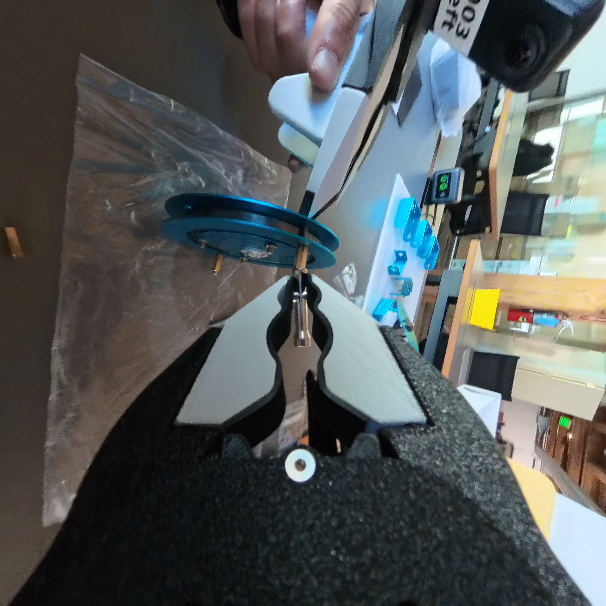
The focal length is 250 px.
how far away is the point at (464, 345) from the point at (308, 338)
Use mm.

around 1480 mm

How much depth separates the point at (237, 113) from the point at (464, 345) in mm?

around 1121 mm

For this image, determine the depth of the point at (604, 161). Use mm.

around 3406 mm

whats closer to the camera the point at (167, 334) or the point at (368, 345)

the point at (368, 345)

The point at (237, 113) to the point at (368, 345), how far in mm?

around 242 mm

I want to know how far the point at (604, 161) is from the point at (59, 68). Use mm.

around 5589 mm

